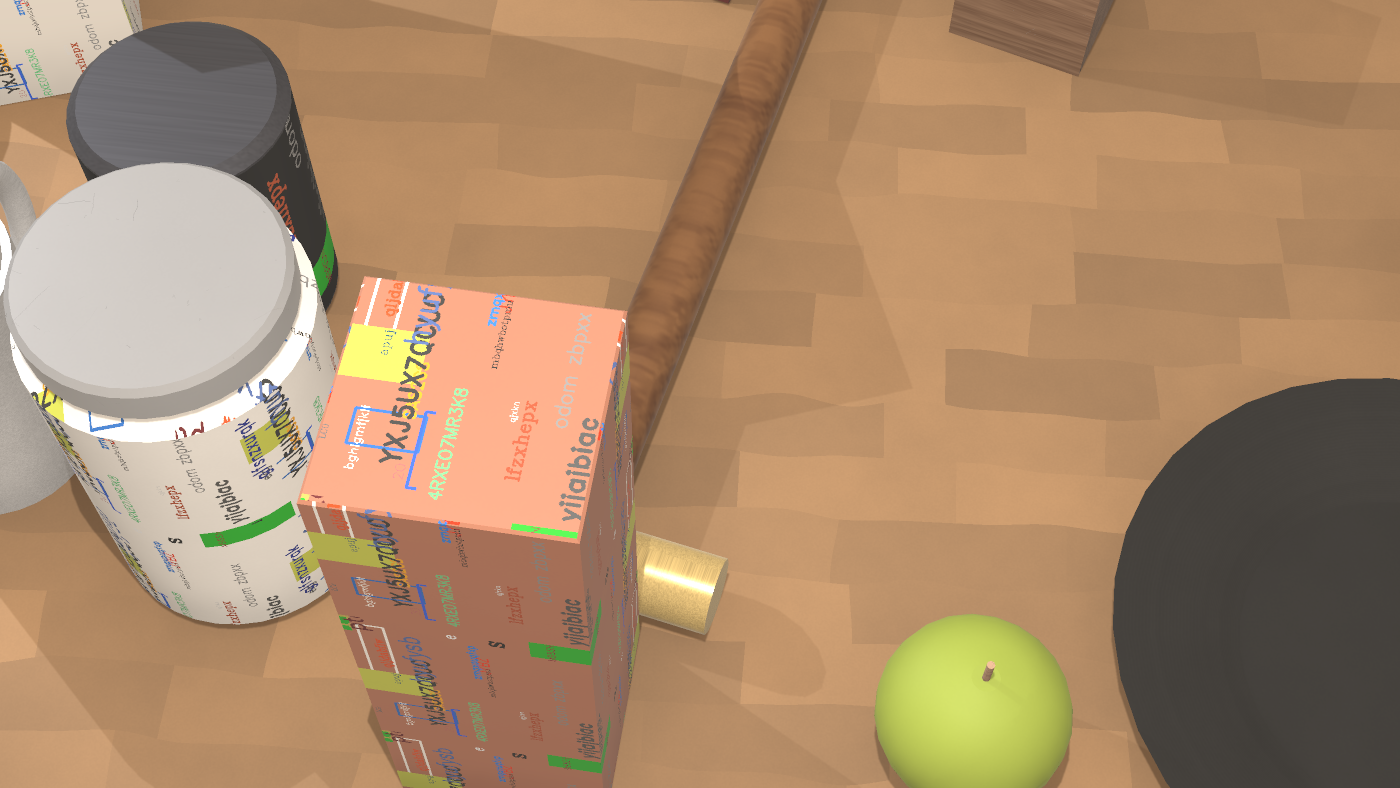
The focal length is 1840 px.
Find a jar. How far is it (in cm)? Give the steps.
Location: (181, 379)
Opposite edges: (71, 466), (326, 318)
Size in pixels = √((326 − 71)² + (466 − 318)²) = 295 px
True size ≈ 8.7 cm
Distance from the camera = focal length × true size ÷ size in pixels = 1840 × 8.7 ÷ 295 = 54.3 cm
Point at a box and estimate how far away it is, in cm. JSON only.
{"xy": [482, 531], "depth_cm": 42.8}
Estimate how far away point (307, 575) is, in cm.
61.5
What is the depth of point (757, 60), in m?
0.73
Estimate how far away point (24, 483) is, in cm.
64.2
